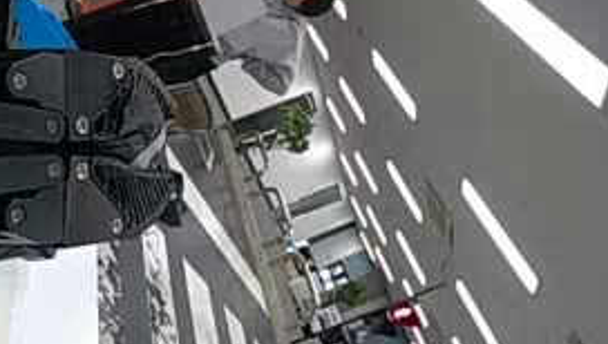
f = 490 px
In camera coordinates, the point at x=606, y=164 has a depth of 8.9 ft.
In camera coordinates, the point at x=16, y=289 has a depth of 1.7 ft.
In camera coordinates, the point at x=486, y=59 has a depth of 11.8 ft.
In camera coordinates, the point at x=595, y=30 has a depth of 7.8 ft.
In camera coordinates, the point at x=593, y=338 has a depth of 11.8 ft.
